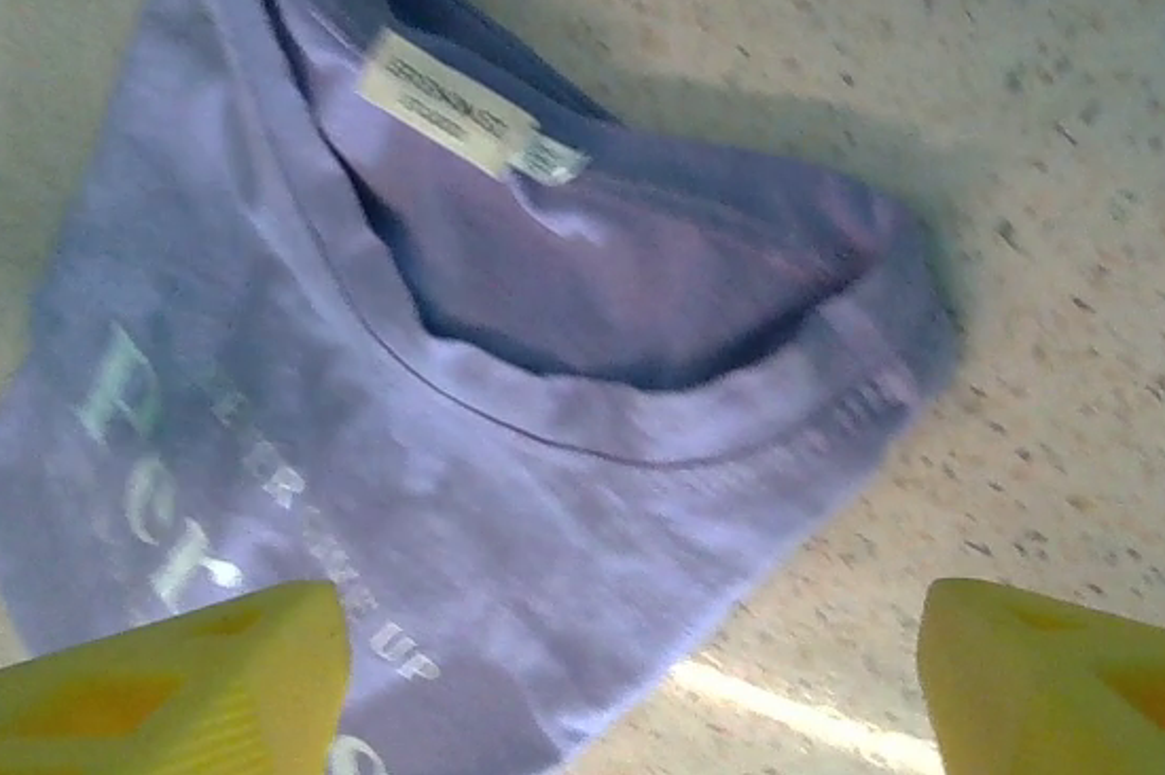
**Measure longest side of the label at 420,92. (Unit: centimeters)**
In the real world, the longest dimension of the label at 420,92 is about 5.3cm.

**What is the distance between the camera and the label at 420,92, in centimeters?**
Seen from the camera, the label at 420,92 lies at a depth of 18.7cm.

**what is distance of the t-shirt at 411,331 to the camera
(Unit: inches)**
Measured from the camera, the t-shirt at 411,331 is 8.1in away.

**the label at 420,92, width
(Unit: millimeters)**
The width across the label at 420,92 works out to 16mm.

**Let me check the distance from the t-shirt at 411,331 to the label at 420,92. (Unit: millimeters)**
The estimated distance from the label at 420,92 to the t-shirt at 411,331 is 58mm.

